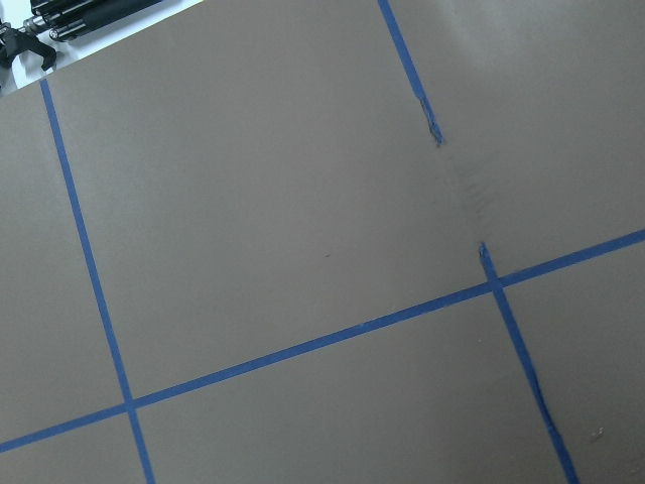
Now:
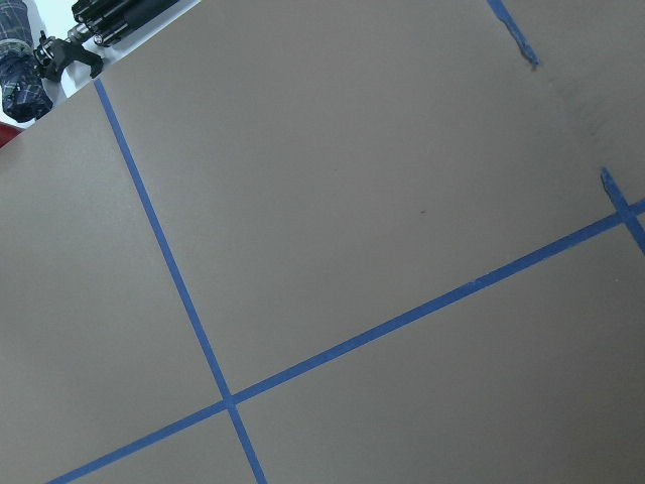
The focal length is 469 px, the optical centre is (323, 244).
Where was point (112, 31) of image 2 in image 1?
[69, 28]
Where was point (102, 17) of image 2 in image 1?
[60, 13]
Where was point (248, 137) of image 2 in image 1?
[181, 161]
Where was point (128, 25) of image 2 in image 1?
[86, 25]
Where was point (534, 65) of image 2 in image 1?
[439, 142]
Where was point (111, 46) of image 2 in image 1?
[66, 42]
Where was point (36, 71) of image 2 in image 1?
out of view
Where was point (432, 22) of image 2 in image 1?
[359, 87]
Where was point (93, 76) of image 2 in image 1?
[44, 68]
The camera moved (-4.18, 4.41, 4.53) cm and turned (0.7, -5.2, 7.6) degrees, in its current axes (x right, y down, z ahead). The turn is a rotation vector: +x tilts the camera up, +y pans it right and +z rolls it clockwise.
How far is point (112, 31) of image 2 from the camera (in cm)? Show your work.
Same point in image 1: (69, 28)
Lens distortion: small
Corrected for the turn = (69, 28) rotated by (-0.7, 5.2, -7.6) degrees = (98, 75)
Shift in y = 75 - 31 = 44 px
Pixels from centre = 75 - 244 = -169 px
Depth = (focal length * move down - pixels from centre * move ahead) / shift = (469 * 4.41 - (-169) * 4.53) / 44 = (2068.29 - (-765.57)) / 44 = 2833.86 / 44 = 64.4 cm
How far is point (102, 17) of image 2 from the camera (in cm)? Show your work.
Same point in image 1: (60, 13)
Lens distortion: small
Corrected for the turn = (60, 13) rotated by (-0.7, 5.2, -7.6) degrees = (89, 63)
Shift in y = 63 - 17 = 46 px
Pixels from centre = 63 - 244 = -181 px
Depth = (focal length * move down - pixels from centre * move ahead) / shift = (469 * 4.41 - (-181) * 4.53) / 46 = (2068.29 - (-819.93)) / 46 = 2888.22 / 46 = 62.8 cm
